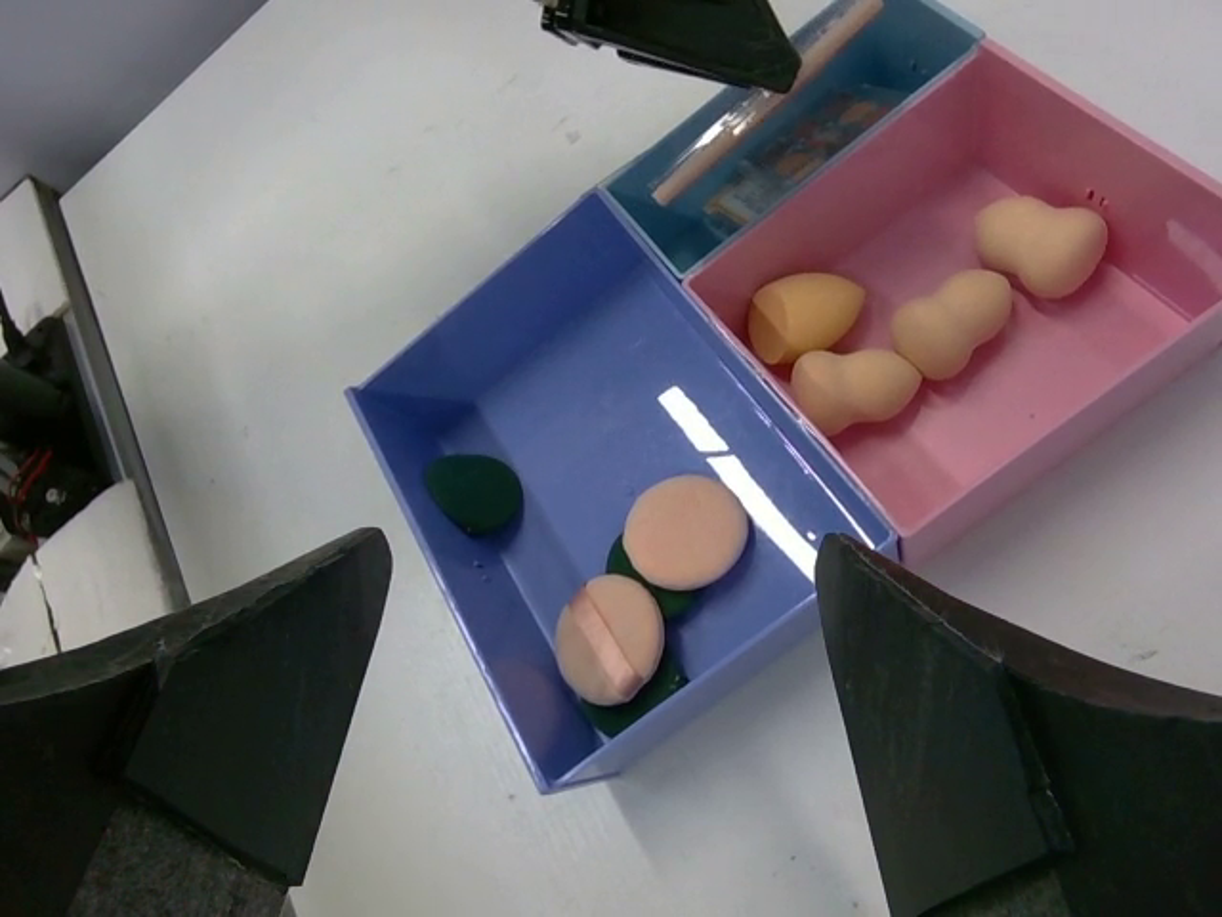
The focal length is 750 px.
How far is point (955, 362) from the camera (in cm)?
32.5
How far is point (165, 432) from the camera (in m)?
0.540
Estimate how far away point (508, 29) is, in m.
0.543
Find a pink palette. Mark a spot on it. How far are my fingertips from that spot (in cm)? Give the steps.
Where the fingertips would meet: pixel (598, 549), depth ≈ 14.9 cm
Pink palette: pixel (995, 132), depth ≈ 34.7 cm
Forward = object depth − fingertip depth = 34.7 − 14.9 = 19.8 cm
Right of the fingertips ≈ 17.8 cm
Down from the fingertips ≈ -16.9 cm
Straight-line distance = √(forward² + right² + down²) = √(19.8² + 17.8² + (-16.9)²) = 31.5 cm
